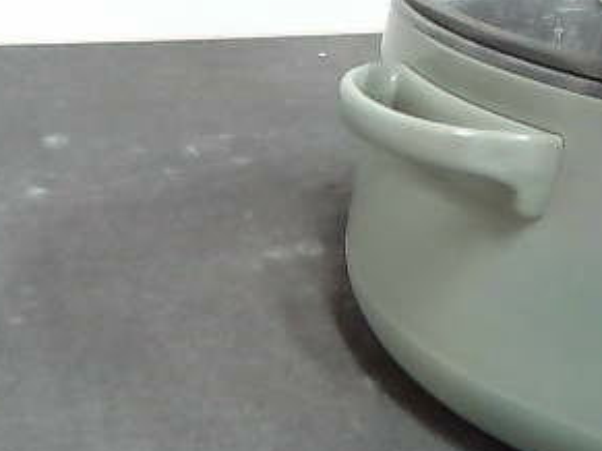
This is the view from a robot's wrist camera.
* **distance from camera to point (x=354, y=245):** 37.3cm
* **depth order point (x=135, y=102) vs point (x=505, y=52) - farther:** point (x=135, y=102)
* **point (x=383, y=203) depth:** 33.1cm
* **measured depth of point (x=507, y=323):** 29.3cm
